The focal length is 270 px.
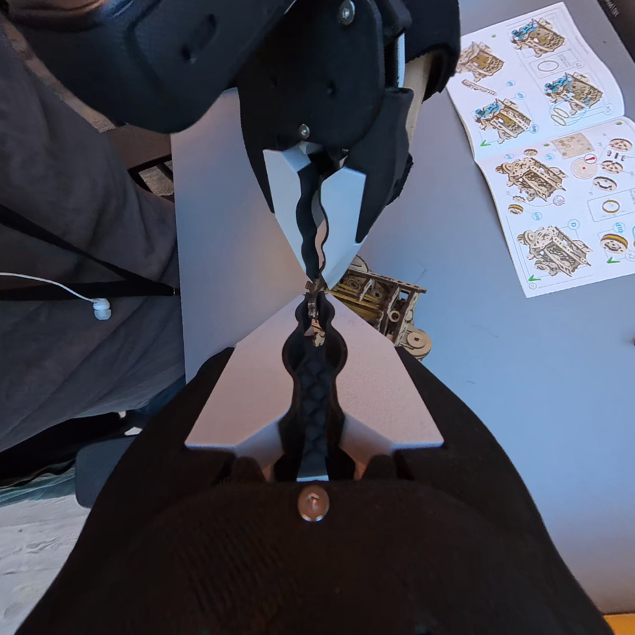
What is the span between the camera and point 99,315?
0.24m

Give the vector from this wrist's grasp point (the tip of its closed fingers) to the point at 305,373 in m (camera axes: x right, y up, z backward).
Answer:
(-0.010, -0.067, -0.101)

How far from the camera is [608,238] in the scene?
0.809 feet

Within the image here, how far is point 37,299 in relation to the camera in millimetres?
200

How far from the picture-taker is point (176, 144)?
34.2cm

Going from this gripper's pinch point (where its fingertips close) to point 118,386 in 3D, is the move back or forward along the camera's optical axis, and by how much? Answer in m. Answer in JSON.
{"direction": "forward", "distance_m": 0.173}

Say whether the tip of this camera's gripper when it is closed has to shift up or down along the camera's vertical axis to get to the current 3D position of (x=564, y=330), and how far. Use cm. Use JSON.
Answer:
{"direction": "down", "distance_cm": 2.5}

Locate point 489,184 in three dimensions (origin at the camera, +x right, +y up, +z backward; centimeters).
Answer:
(17.3, 13.3, -26.7)

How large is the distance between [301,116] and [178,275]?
0.910 ft

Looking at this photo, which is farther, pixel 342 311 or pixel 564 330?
pixel 564 330

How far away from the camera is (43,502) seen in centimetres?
107.1

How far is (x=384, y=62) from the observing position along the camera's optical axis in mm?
103

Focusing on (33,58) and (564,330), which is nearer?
(564,330)

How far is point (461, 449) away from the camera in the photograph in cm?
6.3

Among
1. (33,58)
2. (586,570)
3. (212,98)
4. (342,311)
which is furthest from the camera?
(33,58)

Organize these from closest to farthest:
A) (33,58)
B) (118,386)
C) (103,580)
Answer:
1. (103,580)
2. (118,386)
3. (33,58)

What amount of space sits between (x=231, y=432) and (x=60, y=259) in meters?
0.26

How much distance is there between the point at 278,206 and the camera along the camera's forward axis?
6.79 inches

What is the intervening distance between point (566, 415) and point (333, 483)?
28.1 cm

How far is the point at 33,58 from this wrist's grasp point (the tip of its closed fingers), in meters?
2.65

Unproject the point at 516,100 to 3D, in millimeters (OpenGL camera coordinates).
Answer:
(206, 225, -276)

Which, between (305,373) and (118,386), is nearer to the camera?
(305,373)

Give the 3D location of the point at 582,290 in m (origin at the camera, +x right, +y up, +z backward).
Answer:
(0.243, 0.025, -0.244)

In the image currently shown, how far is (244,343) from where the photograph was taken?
0.10 m

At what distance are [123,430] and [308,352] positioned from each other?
0.59m

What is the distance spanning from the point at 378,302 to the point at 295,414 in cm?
14.4

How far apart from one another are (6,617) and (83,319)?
168.6cm
